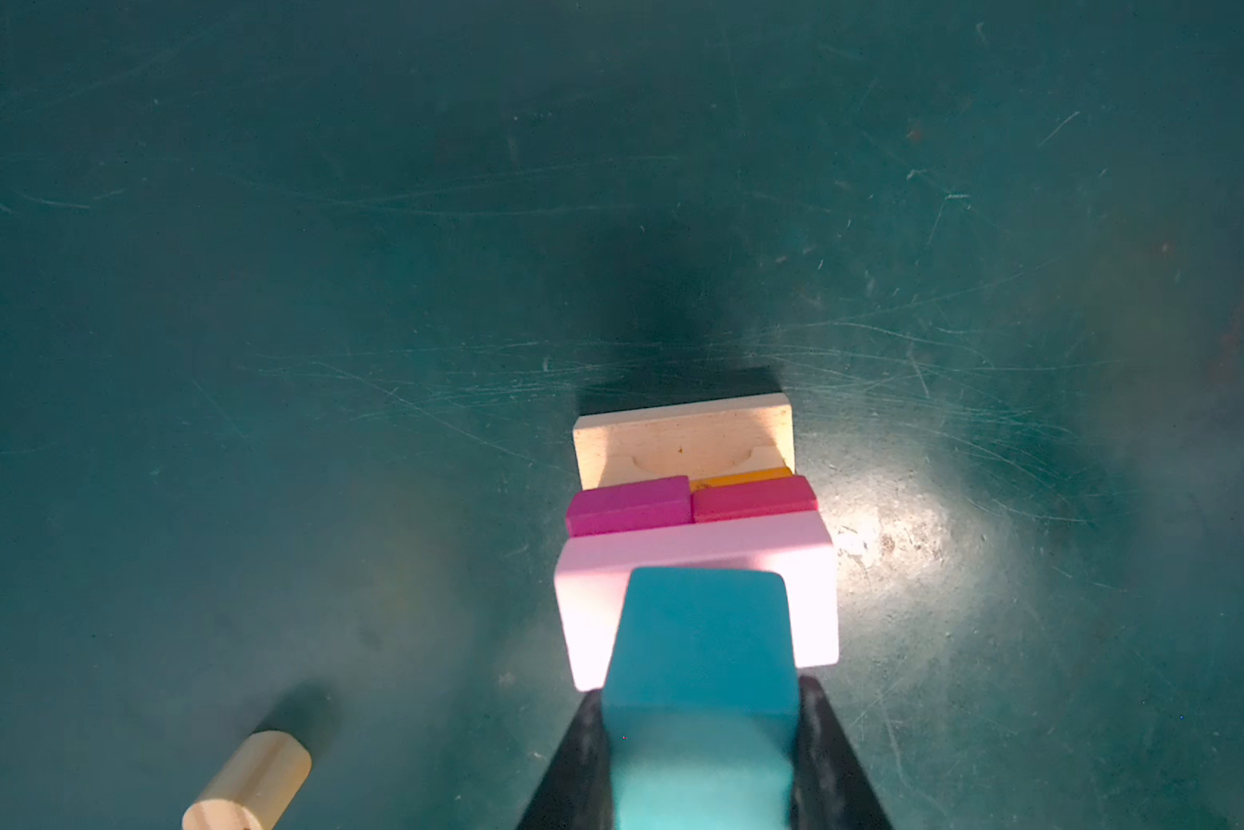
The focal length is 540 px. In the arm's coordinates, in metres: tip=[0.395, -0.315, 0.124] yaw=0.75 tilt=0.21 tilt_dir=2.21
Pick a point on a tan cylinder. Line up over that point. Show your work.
Tan cylinder: at (249, 784)
Where the gripper would land: (688, 710)
Offset right in the image ≈ -0.171 m
Offset up in the image ≈ -0.116 m
Image right, in the arm's axes = (cos(yaw), sin(yaw)) = (cos(0.75), sin(0.75)) = (0.732, 0.682)
Image up, in the arm's axes = (-sin(yaw), cos(yaw)) = (-0.682, 0.732)
Move = offset right × image right + offset up × image up = -0.171 × (0.732, 0.682) + (-0.116) × (-0.682, 0.732) = (-0.046, -0.202) m
New position = tip + move = (0.395, -0.315) + (-0.046, -0.202) = (0.349, -0.517) m
Distance to move = √((-0.046)² + (-0.202)²) = 0.207 m
Lined up already (within 0.02 m)? 0.207 ≥ 0.02, so no
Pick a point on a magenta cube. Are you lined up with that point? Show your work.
Magenta cube: at (629, 508)
Where the gripper would land: (688, 710)
Offset right in the image ≈ -0.013 m
Offset up in the image ≈ 0.017 m
Image right, in the arm's axes = (cos(yaw), sin(yaw)) = (cos(0.75), sin(0.75)) = (0.732, 0.682)
Image up, in the arm's axes = (-sin(yaw), cos(yaw)) = (-0.682, 0.732)
Move = offset right × image right + offset up × image up = -0.013 × (0.732, 0.682) + 0.017 × (-0.682, 0.732) = (-0.021, 0.004) m
New position = tip + move = (0.395, -0.315) + (-0.021, 0.004) = (0.374, -0.311) m
Distance to move = √((-0.021)² + 0.004²) = 0.021 m
Lined up (within 0.02 m)? 0.021 ≥ 0.02, so no
